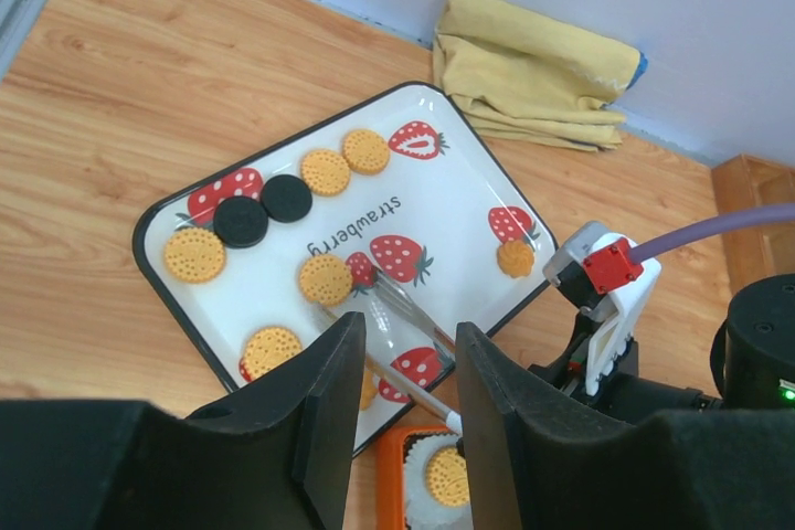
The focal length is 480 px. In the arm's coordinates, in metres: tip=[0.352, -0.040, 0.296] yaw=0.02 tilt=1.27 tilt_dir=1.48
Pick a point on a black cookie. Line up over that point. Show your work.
Black cookie: pixel (286, 192)
Going straight down, the gripper lands at: (300, 405)
Offset right in the image ≈ -0.034 m
Offset up in the image ≈ 0.186 m
Image right, in the arm's axes = (cos(yaw), sin(yaw)) = (cos(0.02), sin(0.02)) = (1.000, 0.020)
Image up, in the arm's axes = (-sin(yaw), cos(yaw)) = (-0.020, 1.000)
Move = offset right × image right + offset up × image up = -0.034 × (1.000, 0.020) + 0.186 × (-0.020, 1.000) = (-0.038, 0.185) m
Target = tip + move = (0.352, -0.040) + (-0.038, 0.185) = (0.314, 0.145) m
Length of the move = √((-0.038)² + 0.185²) = 0.189 m
Lined up before the move (within 0.02 m)? 0.189 ≥ 0.02, so no
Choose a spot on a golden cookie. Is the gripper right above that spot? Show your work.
Golden cookie: pixel (195, 251)
Going straight down, the gripper lands at: (300, 405)
Offset right in the image ≈ -0.101 m
Offset up in the image ≈ 0.117 m
Image right, in the arm's axes = (cos(yaw), sin(yaw)) = (cos(0.02), sin(0.02)) = (1.000, 0.020)
Image up, in the arm's axes = (-sin(yaw), cos(yaw)) = (-0.020, 1.000)
Move = offset right × image right + offset up × image up = -0.101 × (1.000, 0.020) + 0.117 × (-0.020, 1.000) = (-0.103, 0.115) m
Target = tip + move = (0.352, -0.040) + (-0.103, 0.115) = (0.249, 0.075) m
Length of the move = √((-0.103)² + 0.115²) = 0.154 m
Lined up (within 0.02 m)? 0.154 ≥ 0.02, so no
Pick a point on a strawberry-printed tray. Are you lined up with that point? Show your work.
Strawberry-printed tray: pixel (420, 220)
Going straight down, the gripper lands at: (300, 405)
Offset right in the image ≈ 0.101 m
Offset up in the image ≈ 0.187 m
Image right, in the arm's axes = (cos(yaw), sin(yaw)) = (cos(0.02), sin(0.02)) = (1.000, 0.020)
Image up, in the arm's axes = (-sin(yaw), cos(yaw)) = (-0.020, 1.000)
Move = offset right × image right + offset up × image up = 0.101 × (1.000, 0.020) + 0.187 × (-0.020, 1.000) = (0.097, 0.189) m
Target = tip + move = (0.352, -0.040) + (0.097, 0.189) = (0.449, 0.149) m
Length of the move = √(0.097² + 0.189²) = 0.212 m
Lined up (within 0.02 m)? 0.212 ≥ 0.02, so no
